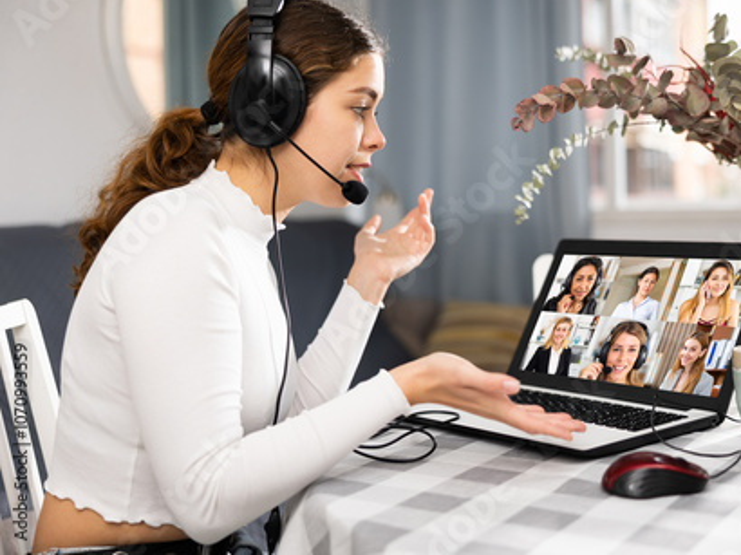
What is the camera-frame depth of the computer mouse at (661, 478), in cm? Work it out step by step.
Opposite edges: (602, 476), (709, 476)
True span across the view ≈ 8.9 cm
Span in pixels = 709 - 602 = 107 px
Focal length ≈ 860 px
Depth = focal length · true span / span in pixels = 860 · 8.9 / 107 = 71.5 cm
